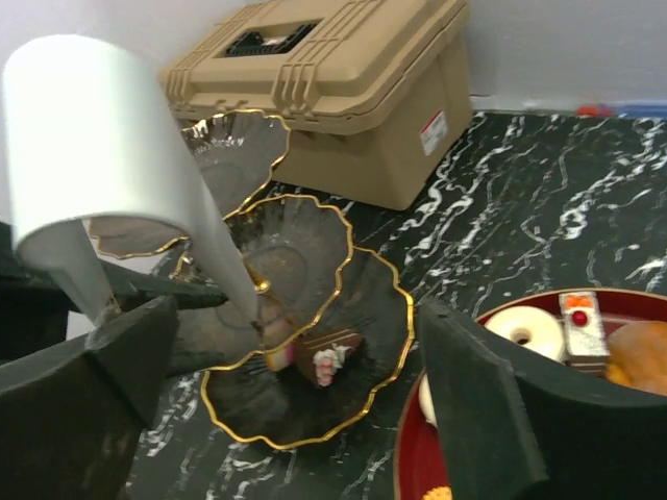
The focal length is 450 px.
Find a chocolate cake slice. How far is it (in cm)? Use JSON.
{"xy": [322, 351], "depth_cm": 45.9}
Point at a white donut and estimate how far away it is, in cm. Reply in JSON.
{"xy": [521, 323], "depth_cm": 39.9}
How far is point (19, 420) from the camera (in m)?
0.071
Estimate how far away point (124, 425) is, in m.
0.110
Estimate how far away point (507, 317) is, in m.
0.409
